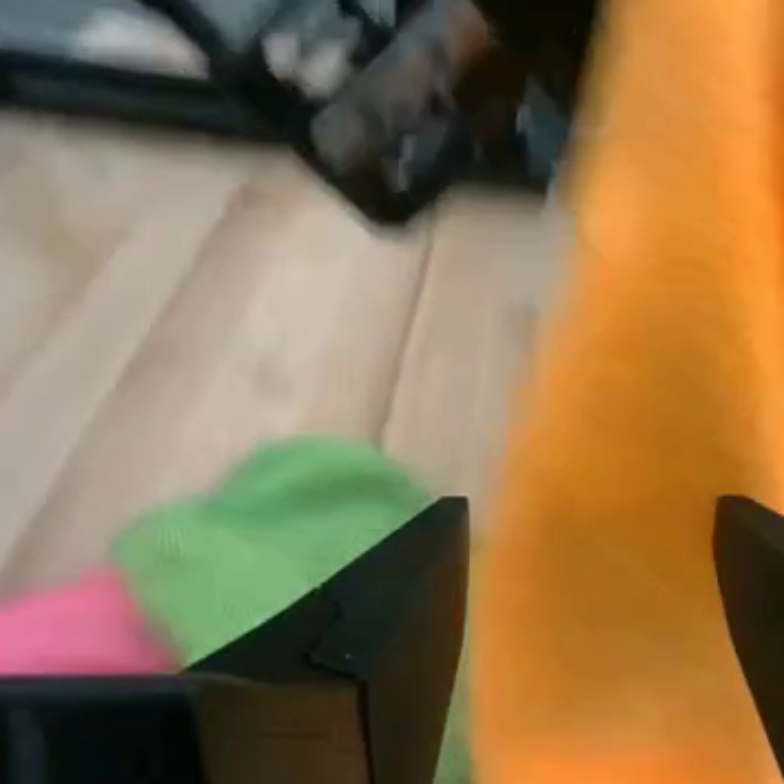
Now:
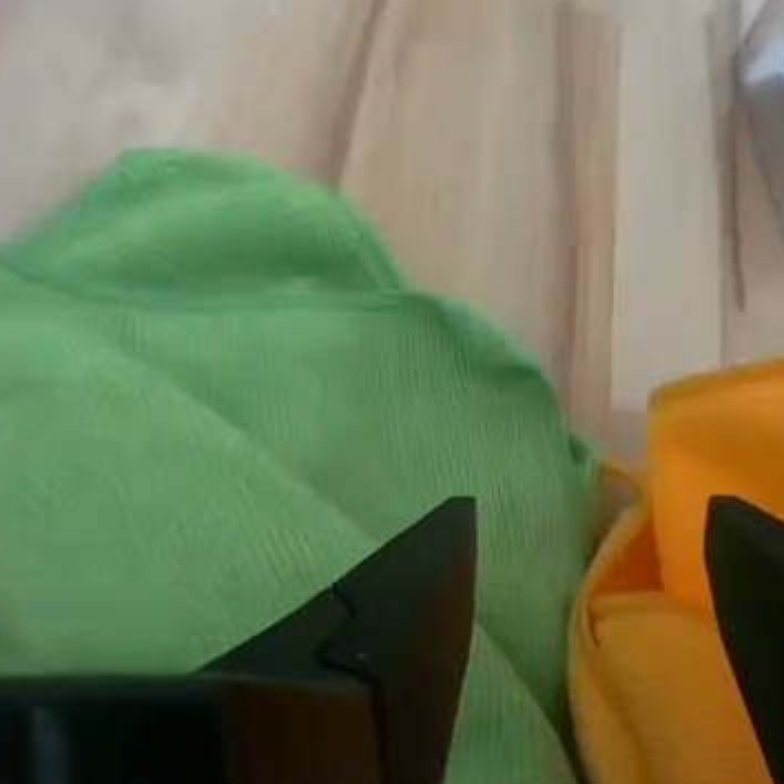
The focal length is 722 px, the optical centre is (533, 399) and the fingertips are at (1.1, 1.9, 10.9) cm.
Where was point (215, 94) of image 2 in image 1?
[308, 403]
